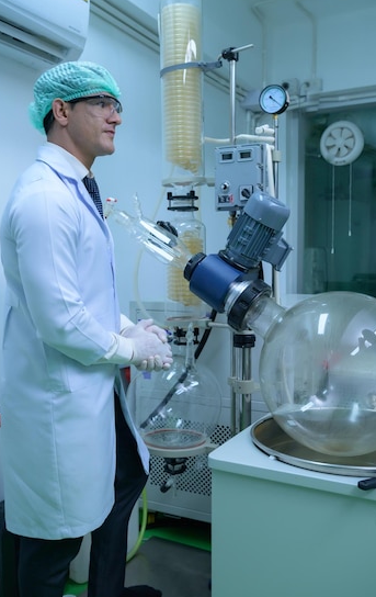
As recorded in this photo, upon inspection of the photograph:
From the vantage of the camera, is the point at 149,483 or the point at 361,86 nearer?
the point at 149,483

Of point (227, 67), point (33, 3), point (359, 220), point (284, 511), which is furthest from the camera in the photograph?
point (359, 220)

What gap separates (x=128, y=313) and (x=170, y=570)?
1.08m

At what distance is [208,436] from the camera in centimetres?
208

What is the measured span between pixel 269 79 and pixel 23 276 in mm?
3345

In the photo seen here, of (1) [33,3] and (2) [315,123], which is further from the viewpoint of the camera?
(2) [315,123]

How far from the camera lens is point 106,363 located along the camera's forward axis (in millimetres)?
1410

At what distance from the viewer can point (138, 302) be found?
6.92 ft

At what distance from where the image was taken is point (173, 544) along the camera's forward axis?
2183mm

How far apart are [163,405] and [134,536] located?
0.53 meters

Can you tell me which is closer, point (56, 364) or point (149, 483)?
point (56, 364)

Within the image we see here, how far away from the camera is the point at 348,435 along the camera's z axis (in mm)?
1094

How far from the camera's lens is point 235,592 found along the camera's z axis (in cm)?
109

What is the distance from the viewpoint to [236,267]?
4.32 feet

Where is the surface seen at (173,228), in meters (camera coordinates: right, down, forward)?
(-0.05, -0.23, 1.75)

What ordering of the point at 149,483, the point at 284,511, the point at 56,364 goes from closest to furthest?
1. the point at 284,511
2. the point at 56,364
3. the point at 149,483

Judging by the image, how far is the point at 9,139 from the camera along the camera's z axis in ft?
6.44

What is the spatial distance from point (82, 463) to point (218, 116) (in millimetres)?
2907

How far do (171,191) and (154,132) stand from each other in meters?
1.13

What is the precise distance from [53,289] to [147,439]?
867mm

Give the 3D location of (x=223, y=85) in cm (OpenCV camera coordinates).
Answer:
(23, -142, 359)

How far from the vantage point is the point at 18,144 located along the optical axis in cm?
200

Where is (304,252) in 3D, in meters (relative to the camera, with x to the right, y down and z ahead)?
(0.92, -0.36, 4.28)
